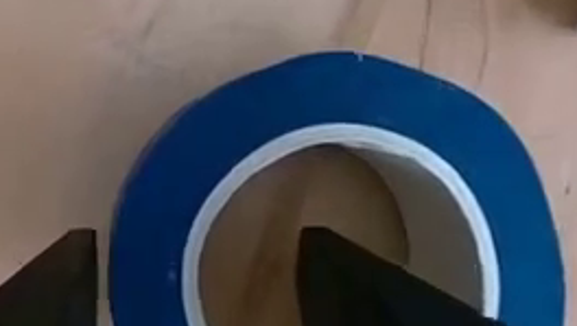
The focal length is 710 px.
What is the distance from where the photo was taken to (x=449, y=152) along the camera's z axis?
0.105 meters

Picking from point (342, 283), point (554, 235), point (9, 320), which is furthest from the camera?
point (554, 235)

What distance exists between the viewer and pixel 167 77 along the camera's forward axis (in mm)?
109

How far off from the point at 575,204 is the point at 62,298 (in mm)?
88

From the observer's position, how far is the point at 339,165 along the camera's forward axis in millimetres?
116

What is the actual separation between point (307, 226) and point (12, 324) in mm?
51

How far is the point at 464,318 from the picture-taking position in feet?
0.264

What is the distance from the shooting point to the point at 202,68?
0.111m

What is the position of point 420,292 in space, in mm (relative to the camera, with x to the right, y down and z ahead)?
(15, 15, 87)

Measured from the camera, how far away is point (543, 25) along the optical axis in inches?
4.93

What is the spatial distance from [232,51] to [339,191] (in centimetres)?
2.8

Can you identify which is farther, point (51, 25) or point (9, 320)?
point (51, 25)

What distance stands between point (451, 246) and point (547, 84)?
0.035 m

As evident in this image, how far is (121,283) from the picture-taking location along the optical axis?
92 millimetres

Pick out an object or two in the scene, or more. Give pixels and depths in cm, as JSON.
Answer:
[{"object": "blue tape roll", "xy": [160, 259], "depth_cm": 9.3}]

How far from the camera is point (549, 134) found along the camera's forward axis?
126mm

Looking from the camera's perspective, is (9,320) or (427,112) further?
(427,112)

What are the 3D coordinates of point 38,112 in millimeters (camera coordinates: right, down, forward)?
(-38, -8, 104)
